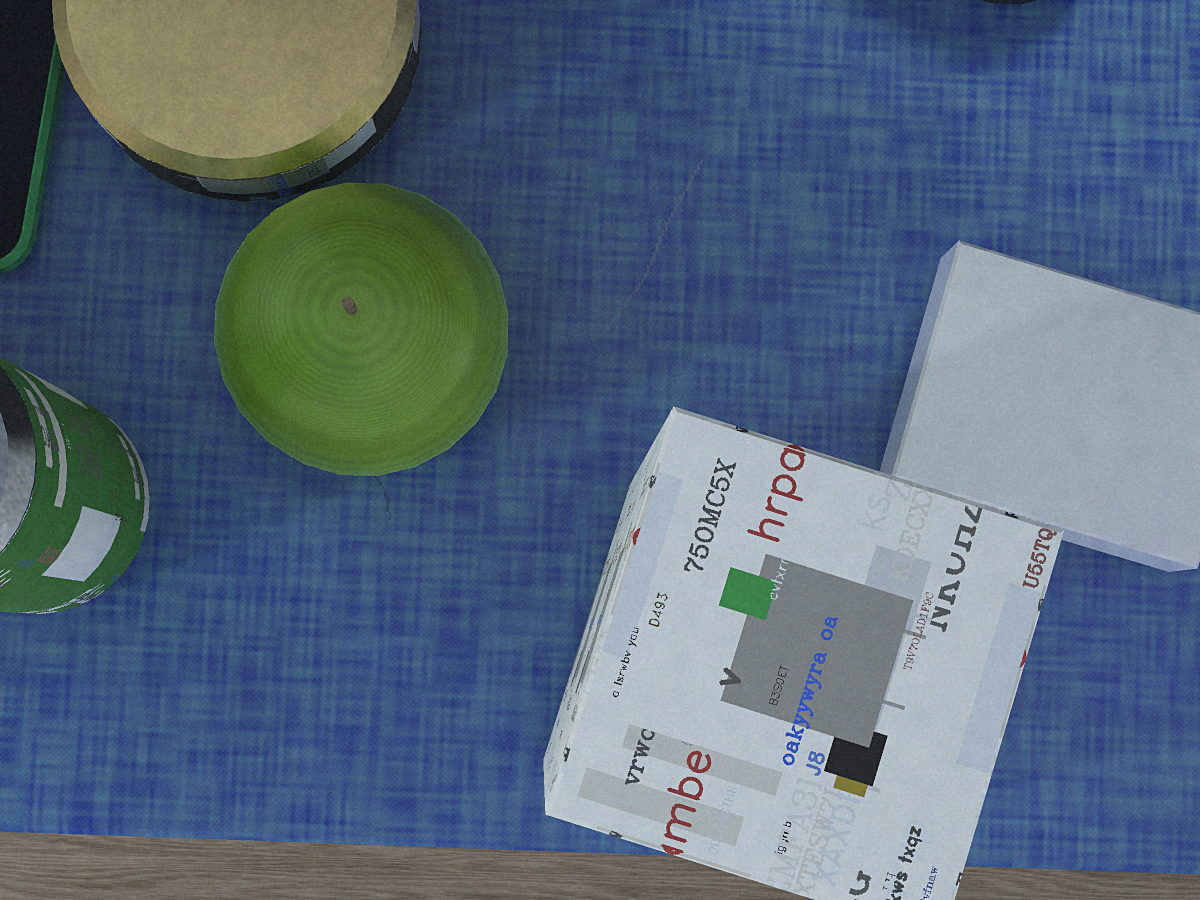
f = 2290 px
The box located at (797, 667) — depth (centimetres)? Roughly is fine. Reply in plain English.

The box located at (797, 667) is at a depth of 37 cm.

Point (985, 271) — depth (centimetres)? Roughly is fine. Reply in plain English.

Point (985, 271) is at a depth of 54 cm.

Point (370, 224) — depth (centimetres)? Roughly is fine. Reply in plain English.

Point (370, 224) is at a depth of 51 cm.

Point (737, 883) — depth (centimetres)? Roughly is fine. Reply in plain English.

Point (737, 883) is at a depth of 146 cm.

Point (835, 284) — depth (centimetres)? Roughly is fine. Reply in plain English.

Point (835, 284) is at a depth of 57 cm.

Point (194, 821) — depth (centimetres)? Roughly is fine. Reply in plain English.

Point (194, 821) is at a depth of 55 cm.

Need depth of point (486, 331) from the camera. [centimetres] Roughly is fine. Reply in plain English.

Along the camera's viewing axis, point (486, 331) is 51 cm out.

